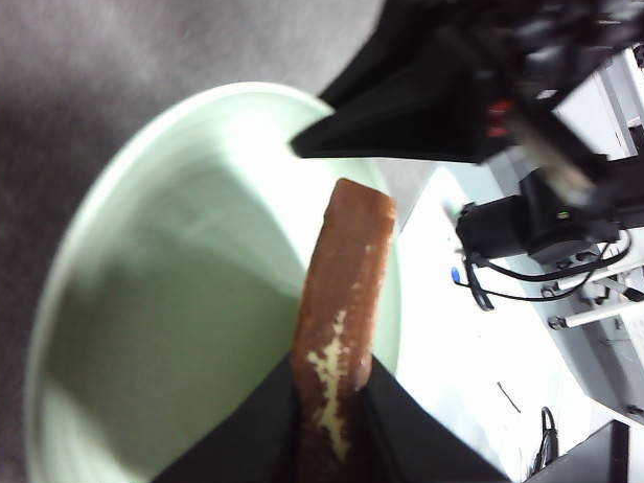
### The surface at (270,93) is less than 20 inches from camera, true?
Yes

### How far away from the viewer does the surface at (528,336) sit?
The surface at (528,336) sits about 23.1 inches away.

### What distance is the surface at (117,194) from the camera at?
6.1 inches or so.

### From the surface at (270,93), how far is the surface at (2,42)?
Straight line: 5.6 inches.

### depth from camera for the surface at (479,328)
Depth: 19.7 inches.

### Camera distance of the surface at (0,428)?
7.6 inches or so.

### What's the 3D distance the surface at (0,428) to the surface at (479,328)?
16.8 inches or so.

